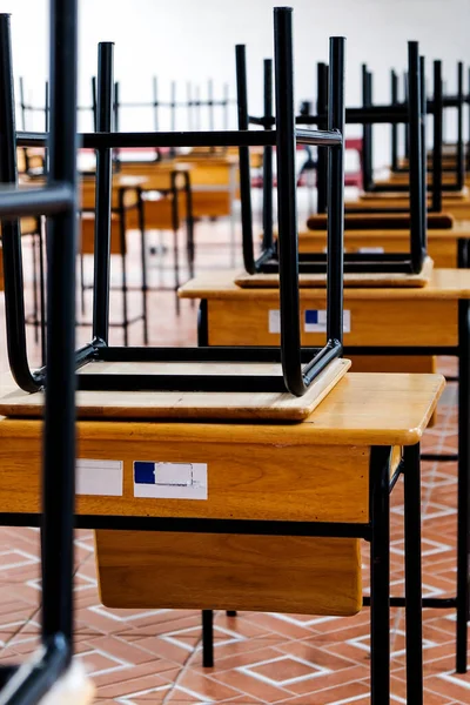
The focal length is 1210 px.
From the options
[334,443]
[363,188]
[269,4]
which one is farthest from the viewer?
[269,4]

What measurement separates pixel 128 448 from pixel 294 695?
1008 millimetres

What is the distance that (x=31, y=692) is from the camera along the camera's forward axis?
2.32 feet

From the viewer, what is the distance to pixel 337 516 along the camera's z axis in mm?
1563

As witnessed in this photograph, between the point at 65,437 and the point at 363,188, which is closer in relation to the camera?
the point at 65,437

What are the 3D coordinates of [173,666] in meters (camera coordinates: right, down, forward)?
(-0.13, 0.66, 2.55)

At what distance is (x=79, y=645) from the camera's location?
268 centimetres

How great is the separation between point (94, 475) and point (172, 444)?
0.38ft

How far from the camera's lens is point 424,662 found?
2.54m

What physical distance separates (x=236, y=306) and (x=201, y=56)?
1015 centimetres

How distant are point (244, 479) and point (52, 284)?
0.87 m

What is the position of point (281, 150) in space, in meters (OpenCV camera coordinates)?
(0.06, -0.24, 1.45)

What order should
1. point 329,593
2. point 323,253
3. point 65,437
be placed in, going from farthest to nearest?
point 323,253 > point 329,593 > point 65,437

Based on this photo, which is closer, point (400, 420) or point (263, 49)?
point (400, 420)

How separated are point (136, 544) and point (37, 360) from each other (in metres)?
4.03

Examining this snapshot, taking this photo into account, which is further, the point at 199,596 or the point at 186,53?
the point at 186,53

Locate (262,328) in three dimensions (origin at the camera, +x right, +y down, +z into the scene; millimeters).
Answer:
(62, -54, 2711)

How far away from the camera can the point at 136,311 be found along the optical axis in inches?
297

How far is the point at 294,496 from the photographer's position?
157 centimetres

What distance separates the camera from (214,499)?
1.58 m

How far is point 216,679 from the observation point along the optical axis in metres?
2.48

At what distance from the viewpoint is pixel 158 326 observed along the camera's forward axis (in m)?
7.02

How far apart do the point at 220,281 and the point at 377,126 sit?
1168 cm
